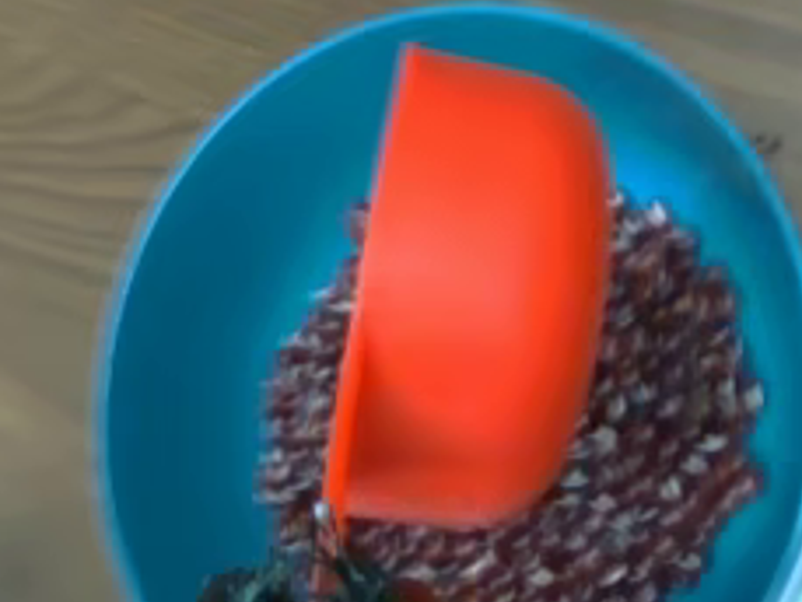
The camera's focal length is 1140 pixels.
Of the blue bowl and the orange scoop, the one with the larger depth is the blue bowl.
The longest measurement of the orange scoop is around 5.6 centimeters.
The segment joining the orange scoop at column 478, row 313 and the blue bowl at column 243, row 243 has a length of 17.7 centimeters.
